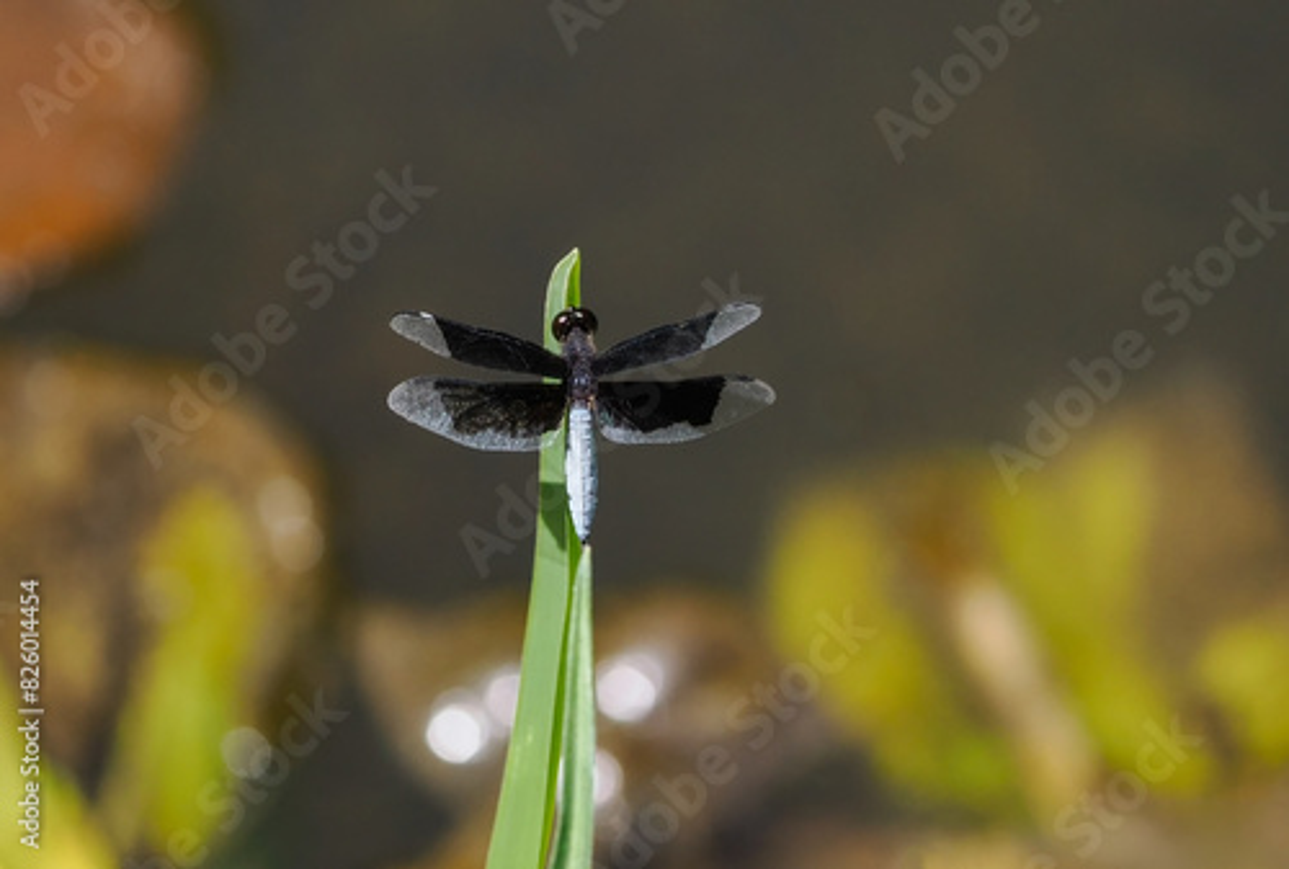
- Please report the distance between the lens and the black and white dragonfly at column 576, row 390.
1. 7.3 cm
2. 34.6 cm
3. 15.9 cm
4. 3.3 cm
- 2
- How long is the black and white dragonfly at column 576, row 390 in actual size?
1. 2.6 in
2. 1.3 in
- 1
